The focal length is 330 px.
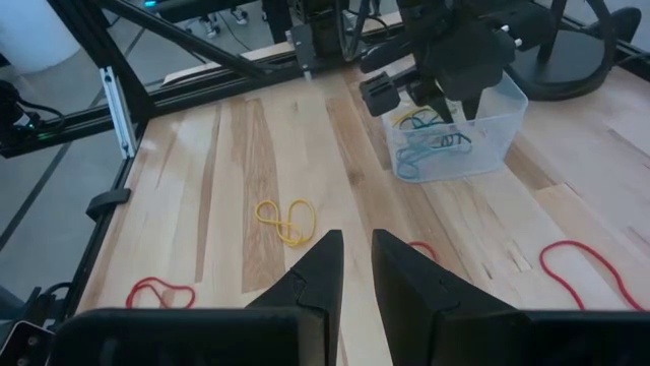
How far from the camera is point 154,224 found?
41.6cm

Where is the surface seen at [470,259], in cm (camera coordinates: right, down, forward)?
(13.2, 6.8, 30.3)

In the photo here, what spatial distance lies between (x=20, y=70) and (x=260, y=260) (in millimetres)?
4320

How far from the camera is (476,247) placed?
31.0 centimetres

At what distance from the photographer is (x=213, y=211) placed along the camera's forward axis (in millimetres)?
411

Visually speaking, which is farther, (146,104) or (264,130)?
(146,104)

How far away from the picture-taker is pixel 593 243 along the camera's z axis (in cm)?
29.1

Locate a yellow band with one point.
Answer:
[285, 220]

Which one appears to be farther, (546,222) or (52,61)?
(52,61)

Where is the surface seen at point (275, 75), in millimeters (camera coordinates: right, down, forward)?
(-92, -198, 597)

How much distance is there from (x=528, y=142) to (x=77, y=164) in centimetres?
249.9

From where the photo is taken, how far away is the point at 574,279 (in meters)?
0.273

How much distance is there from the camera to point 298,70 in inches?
23.48

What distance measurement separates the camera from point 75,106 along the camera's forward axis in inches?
102.61

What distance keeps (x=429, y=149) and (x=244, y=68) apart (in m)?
0.387

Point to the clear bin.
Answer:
[498, 130]

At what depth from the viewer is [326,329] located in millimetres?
55

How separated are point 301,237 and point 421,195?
0.140m

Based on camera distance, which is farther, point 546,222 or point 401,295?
point 546,222
